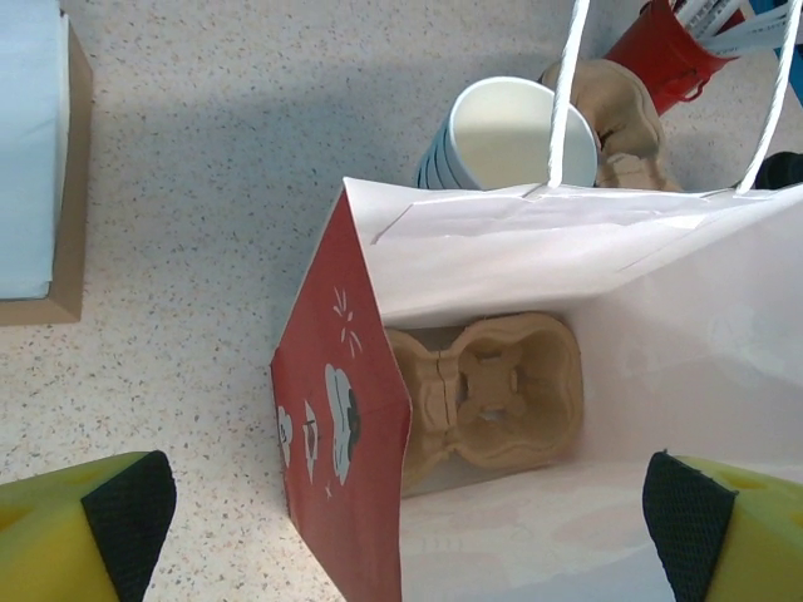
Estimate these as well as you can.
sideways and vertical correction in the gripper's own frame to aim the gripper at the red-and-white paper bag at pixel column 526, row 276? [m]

0.062 m to the right; 0.035 m down

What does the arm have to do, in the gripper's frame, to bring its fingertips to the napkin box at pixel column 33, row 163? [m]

0.229 m to the left; 0.013 m up; 0.228 m forward

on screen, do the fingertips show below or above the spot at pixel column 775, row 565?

above

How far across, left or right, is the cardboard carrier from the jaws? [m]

0.069 m to the right

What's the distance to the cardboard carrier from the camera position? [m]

around 0.386 m

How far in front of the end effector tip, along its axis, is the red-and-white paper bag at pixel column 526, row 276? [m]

around 0.172 m

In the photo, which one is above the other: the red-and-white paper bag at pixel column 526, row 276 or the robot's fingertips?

the red-and-white paper bag at pixel column 526, row 276

